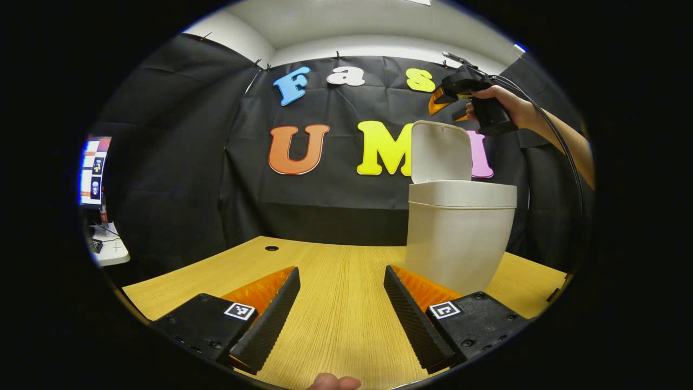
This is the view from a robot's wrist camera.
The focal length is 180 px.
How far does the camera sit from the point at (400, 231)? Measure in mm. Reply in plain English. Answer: Around 707 millimeters.
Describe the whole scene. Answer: A fisheye view looks out between two black and orange gripper jaws over a light wooden table. A white bin with its lid raised stands on the right, and a hand holds another black and orange gripper above it. Colourful letters are fixed to black fabric hanging behind the table, and part of a lit screen shows at the left edge.
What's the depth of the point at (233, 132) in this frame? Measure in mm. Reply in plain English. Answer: The depth is 701 millimeters.
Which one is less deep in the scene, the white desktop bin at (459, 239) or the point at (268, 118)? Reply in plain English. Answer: Should be the white desktop bin at (459, 239).
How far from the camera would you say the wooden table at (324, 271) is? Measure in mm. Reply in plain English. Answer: Looks like 418 millimeters.
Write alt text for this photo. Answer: Fisheye view from a gripper facing a white lidded bin on a wooden table, with colourful letters on a black backdrop.
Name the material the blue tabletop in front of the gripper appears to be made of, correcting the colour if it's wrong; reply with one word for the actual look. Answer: Wooden
